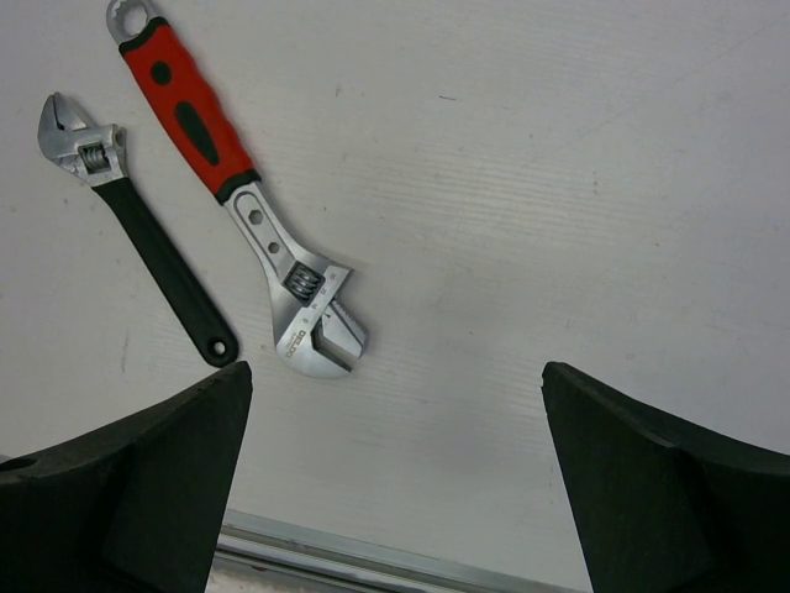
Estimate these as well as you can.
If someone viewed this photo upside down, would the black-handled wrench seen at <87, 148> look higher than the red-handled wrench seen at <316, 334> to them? no
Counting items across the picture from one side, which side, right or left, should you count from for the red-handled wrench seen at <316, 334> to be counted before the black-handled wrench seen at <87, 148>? right
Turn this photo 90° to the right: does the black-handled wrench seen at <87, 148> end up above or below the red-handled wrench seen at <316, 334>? above
